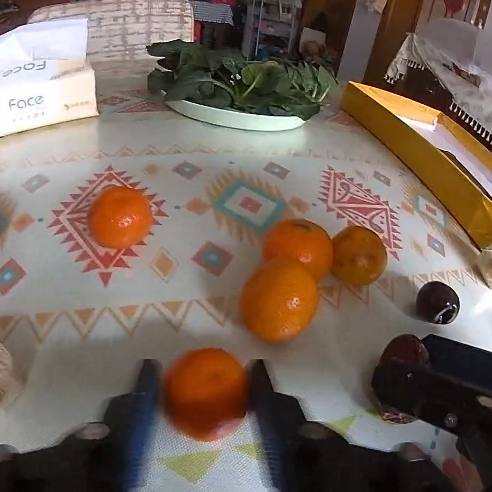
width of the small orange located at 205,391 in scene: 3 centimeters
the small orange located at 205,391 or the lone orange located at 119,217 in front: the small orange
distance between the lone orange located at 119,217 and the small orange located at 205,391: 10 centimeters
